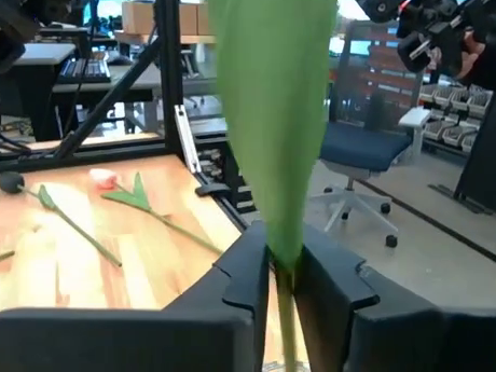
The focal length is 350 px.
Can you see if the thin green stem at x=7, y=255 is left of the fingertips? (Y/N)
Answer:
Y
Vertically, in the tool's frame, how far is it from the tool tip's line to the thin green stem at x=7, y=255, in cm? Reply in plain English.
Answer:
That's 17.6cm down, gripper frame.
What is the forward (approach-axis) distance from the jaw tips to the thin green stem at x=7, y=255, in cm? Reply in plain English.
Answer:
Roughly 27.2cm ahead of the tips.
